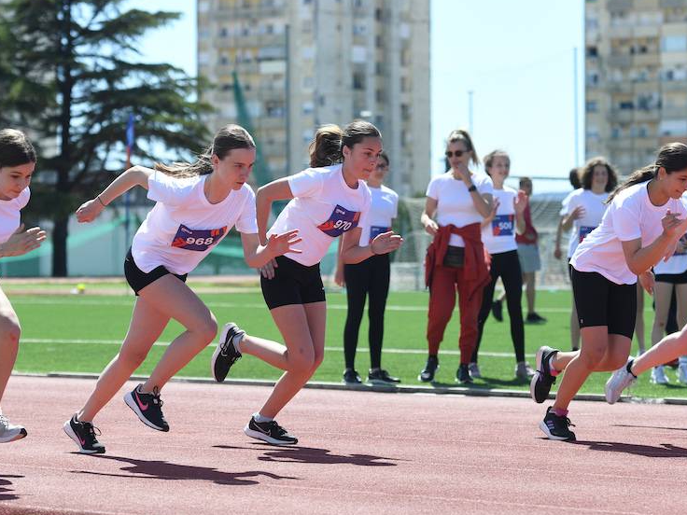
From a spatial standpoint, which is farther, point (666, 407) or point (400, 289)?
point (400, 289)

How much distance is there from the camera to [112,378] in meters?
8.50

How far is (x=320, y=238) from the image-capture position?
29.2 feet

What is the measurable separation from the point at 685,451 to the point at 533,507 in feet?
7.74

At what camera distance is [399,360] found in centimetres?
1564

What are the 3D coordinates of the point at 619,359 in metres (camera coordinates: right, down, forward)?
(1.79, 0.66, 9.43)

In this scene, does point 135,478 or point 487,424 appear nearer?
point 135,478

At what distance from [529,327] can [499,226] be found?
308 inches

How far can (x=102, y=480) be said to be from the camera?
741 centimetres

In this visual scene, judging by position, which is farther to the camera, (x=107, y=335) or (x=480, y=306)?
(x=107, y=335)

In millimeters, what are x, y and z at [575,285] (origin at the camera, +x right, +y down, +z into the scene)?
(1515, 186, 9500)

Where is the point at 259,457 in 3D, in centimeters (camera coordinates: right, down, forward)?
(-49, 115, 840)

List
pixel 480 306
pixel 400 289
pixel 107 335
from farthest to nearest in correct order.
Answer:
pixel 400 289
pixel 107 335
pixel 480 306

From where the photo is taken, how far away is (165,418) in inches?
414

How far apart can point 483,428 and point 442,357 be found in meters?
5.88

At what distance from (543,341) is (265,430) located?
10262mm

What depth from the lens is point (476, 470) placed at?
25.6 feet

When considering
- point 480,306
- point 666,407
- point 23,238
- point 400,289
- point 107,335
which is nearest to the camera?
point 23,238

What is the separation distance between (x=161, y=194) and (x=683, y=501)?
344cm

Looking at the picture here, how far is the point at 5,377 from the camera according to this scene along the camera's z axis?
807cm

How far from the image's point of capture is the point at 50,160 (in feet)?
220

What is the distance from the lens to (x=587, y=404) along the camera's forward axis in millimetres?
11494

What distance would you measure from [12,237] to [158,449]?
1804 mm
